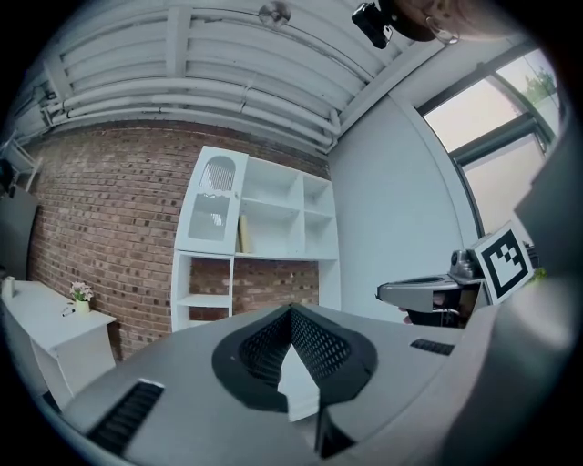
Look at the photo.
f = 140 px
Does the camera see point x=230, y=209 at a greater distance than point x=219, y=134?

nope

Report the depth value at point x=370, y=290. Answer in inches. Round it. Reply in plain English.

The camera is separated from point x=370, y=290 by 39 inches.

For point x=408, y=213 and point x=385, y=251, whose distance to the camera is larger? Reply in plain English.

In terms of distance to the camera, between point x=408, y=213 and point x=385, y=251 the larger belongs to point x=385, y=251.

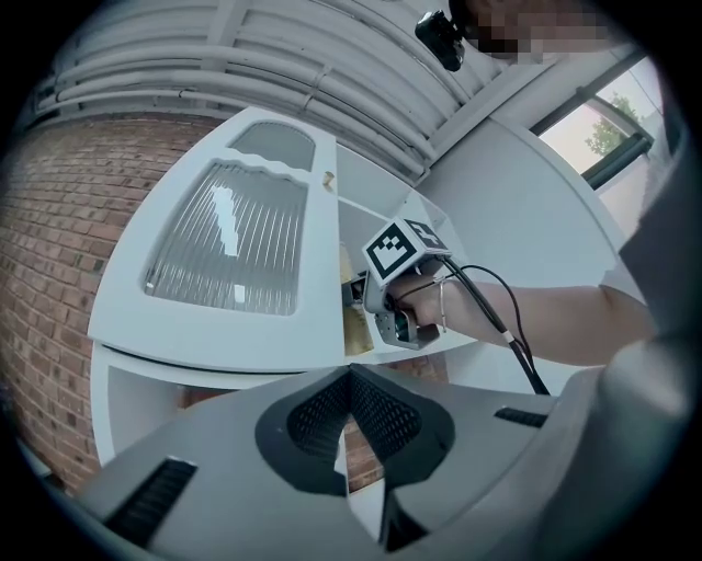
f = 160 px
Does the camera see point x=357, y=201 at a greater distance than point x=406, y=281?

yep

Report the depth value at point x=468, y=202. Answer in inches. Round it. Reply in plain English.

The camera is separated from point x=468, y=202 by 39 inches.

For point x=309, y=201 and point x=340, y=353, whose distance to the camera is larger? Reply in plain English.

In terms of distance to the camera, between point x=309, y=201 and point x=340, y=353 the larger belongs to point x=309, y=201.

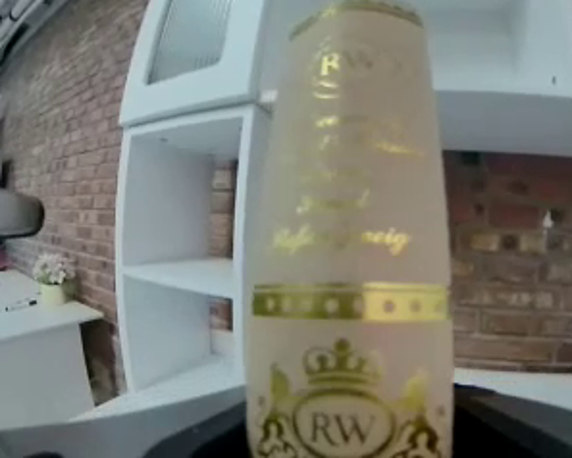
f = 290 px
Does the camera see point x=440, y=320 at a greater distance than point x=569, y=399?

nope

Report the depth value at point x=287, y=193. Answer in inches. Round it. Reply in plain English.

The camera is separated from point x=287, y=193 by 3 inches.

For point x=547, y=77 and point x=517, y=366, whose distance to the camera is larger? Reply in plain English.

In terms of distance to the camera, between point x=547, y=77 and point x=517, y=366 the larger belongs to point x=517, y=366.

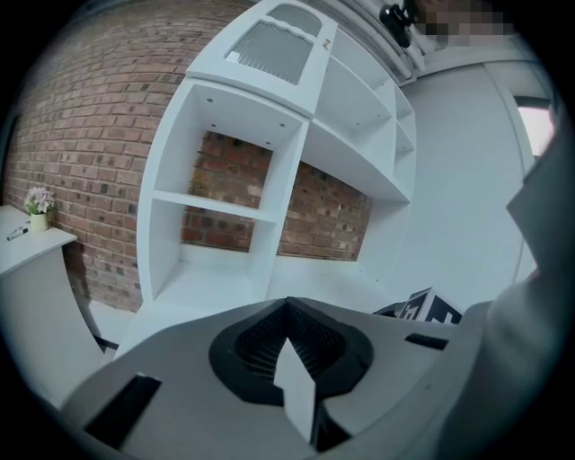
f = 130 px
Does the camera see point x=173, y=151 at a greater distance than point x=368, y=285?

nope

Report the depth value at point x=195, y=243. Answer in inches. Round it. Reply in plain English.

The camera is separated from point x=195, y=243 by 20 inches.

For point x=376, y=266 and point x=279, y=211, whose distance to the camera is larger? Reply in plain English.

In terms of distance to the camera, between point x=376, y=266 and point x=279, y=211 the larger belongs to point x=376, y=266.

